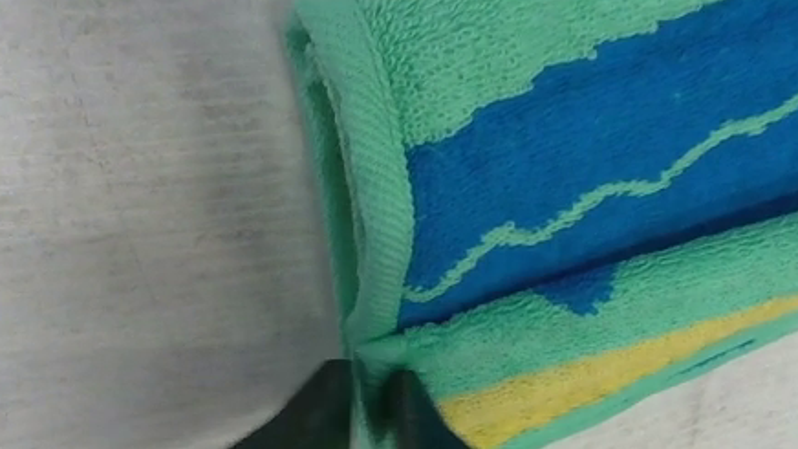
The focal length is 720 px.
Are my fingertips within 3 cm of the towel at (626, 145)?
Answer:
no
